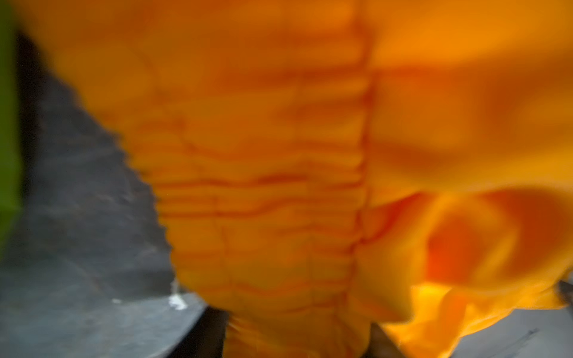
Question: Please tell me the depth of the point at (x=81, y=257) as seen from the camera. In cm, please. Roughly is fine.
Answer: 7 centimetres

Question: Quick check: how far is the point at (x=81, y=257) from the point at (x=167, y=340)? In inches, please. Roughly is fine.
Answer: 2 inches

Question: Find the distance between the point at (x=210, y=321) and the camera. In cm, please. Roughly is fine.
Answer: 6 centimetres

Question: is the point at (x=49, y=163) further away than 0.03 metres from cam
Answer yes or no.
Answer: Yes

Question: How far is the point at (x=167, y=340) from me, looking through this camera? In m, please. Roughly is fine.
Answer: 0.10 metres

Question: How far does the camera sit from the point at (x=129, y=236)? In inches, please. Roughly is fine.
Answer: 3 inches

